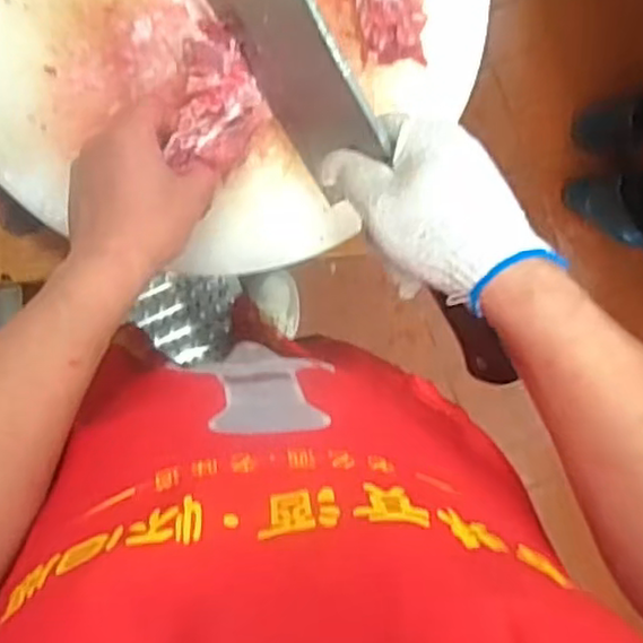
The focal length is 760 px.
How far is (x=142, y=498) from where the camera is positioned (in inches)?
12.85

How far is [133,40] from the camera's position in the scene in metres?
0.543

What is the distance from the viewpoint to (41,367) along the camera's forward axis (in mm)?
396

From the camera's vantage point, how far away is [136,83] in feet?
1.790

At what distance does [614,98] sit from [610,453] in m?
1.134

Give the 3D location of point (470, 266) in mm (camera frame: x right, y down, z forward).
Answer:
(76, -29, 427)

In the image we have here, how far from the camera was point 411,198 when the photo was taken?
0.439m

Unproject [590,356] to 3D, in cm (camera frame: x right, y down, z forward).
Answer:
(13.2, 1.8, 41.3)

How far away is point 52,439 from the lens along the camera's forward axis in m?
0.397

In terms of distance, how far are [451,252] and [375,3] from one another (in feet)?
0.737

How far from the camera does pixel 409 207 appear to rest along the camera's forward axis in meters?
0.438

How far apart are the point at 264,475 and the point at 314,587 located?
0.069 metres

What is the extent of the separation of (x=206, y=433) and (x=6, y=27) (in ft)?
1.145

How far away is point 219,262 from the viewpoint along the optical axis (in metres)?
0.566

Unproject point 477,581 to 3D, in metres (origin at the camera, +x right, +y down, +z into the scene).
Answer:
(0.052, 0.090, 0.274)

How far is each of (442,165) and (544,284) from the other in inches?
3.42

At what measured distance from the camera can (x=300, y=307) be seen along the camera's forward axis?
145.8 centimetres
